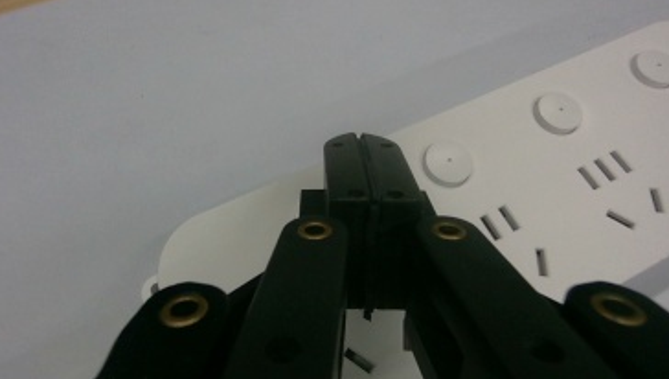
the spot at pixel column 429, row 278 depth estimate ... 7 cm.
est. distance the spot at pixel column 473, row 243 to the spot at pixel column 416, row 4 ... 16 cm.
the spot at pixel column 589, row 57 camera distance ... 14 cm.
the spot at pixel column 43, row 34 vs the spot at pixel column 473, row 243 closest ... The spot at pixel column 473, row 243.
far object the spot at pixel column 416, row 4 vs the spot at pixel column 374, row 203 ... The spot at pixel column 416, row 4.
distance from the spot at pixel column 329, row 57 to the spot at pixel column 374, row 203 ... 12 cm.
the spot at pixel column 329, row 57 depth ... 18 cm.
